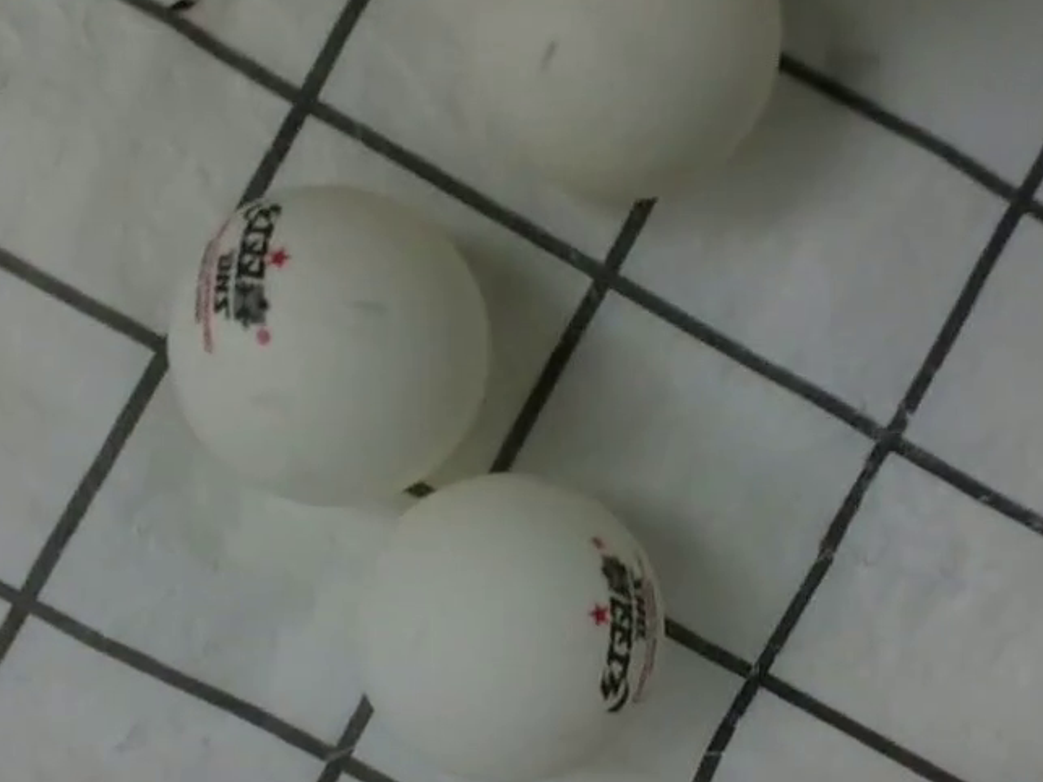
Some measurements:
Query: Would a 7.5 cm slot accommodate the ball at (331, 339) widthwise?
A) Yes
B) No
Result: A
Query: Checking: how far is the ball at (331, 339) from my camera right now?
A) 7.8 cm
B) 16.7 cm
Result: B
